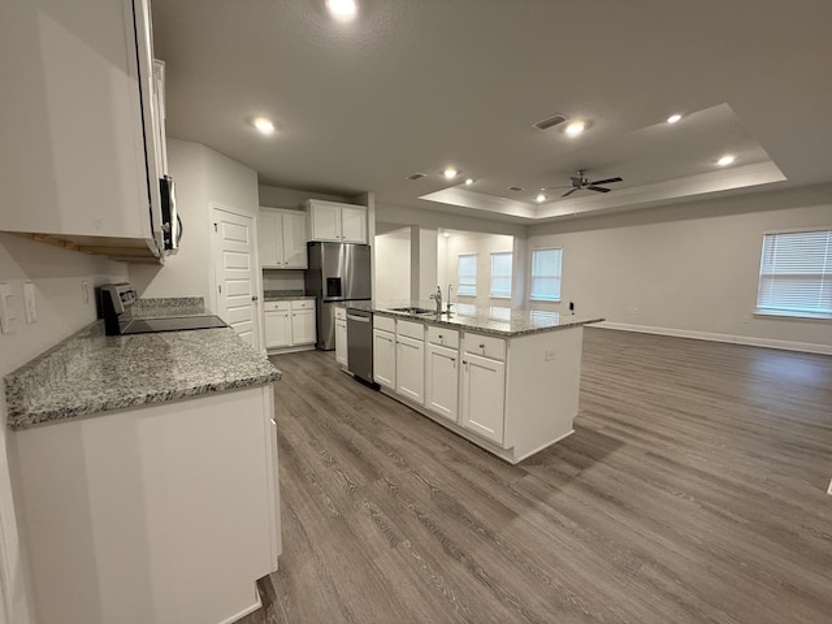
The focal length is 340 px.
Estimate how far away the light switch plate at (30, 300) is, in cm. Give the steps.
Edge pixels: (28, 281), (31, 323)
Real size ≈ 13.0 cm
Size in the image = √((31 - 28)² + (323 - 281)²) = 42 px
Depth = focal length · real size / size in the image = 340 · 13.0 / 42 = 105.2 cm
